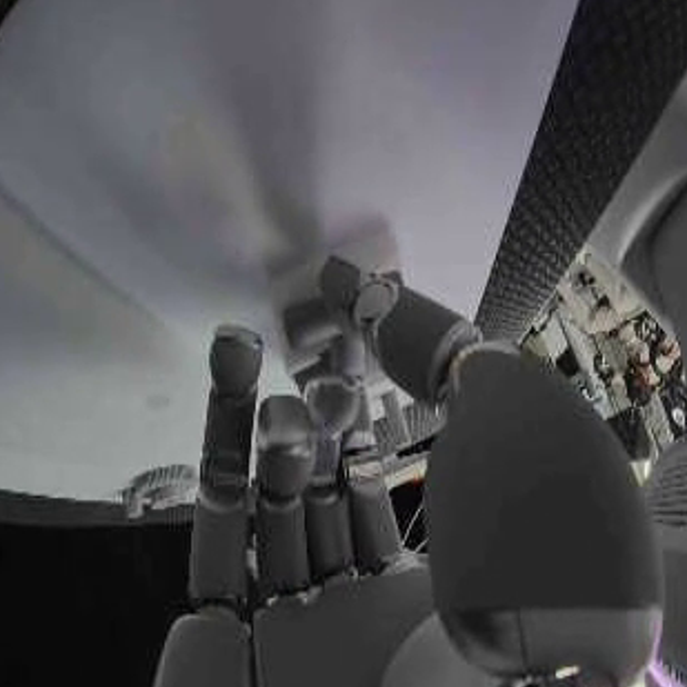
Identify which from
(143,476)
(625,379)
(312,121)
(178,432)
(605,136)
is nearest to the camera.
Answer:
(312,121)

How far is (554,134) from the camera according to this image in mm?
102

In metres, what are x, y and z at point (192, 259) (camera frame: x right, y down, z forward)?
(-0.055, -0.025, 0.102)

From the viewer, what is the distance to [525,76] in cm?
7.6

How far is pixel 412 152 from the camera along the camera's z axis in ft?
0.313

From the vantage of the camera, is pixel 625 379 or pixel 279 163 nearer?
pixel 279 163

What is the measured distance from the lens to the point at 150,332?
0.119 metres

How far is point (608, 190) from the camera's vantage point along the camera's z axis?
137 millimetres

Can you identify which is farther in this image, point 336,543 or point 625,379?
point 625,379

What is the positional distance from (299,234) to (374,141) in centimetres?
3.9

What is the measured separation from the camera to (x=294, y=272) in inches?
4.89

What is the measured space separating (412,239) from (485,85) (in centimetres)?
6.3

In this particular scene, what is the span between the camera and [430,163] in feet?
0.330

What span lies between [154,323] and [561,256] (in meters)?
0.268

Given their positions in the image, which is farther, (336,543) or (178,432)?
(178,432)

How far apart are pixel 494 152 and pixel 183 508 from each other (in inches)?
19.30

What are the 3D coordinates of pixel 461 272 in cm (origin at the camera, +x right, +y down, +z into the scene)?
(6.7, -3.5, 16.4)

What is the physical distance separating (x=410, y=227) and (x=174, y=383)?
0.138 metres

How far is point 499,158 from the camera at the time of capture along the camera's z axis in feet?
0.342

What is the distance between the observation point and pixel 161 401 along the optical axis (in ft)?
0.527

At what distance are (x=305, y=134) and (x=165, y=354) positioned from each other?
0.104 m

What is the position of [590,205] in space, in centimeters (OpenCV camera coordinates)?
(15.9, -8.2, 14.9)

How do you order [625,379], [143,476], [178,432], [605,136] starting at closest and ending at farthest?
[605,136] → [178,432] → [143,476] → [625,379]
